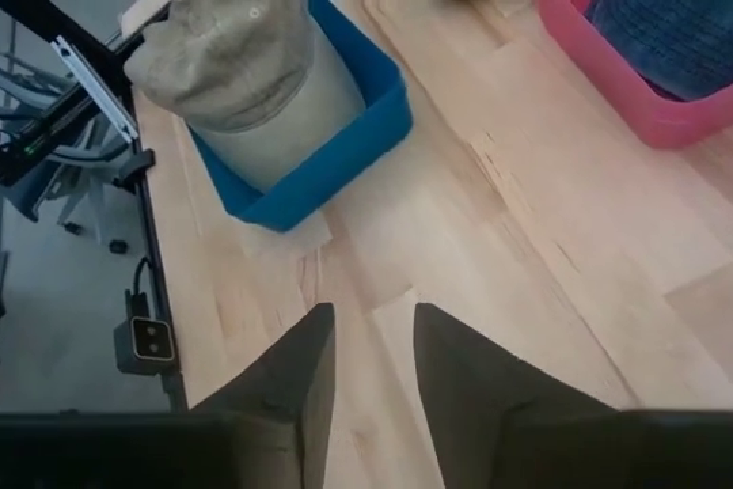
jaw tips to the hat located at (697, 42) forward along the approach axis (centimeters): 20.2
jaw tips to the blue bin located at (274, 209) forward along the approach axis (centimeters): 28.3
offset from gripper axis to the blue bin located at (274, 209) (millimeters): 66 to the left and 50 down
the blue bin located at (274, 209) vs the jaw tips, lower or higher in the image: higher
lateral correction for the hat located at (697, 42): right
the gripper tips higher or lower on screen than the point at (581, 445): higher
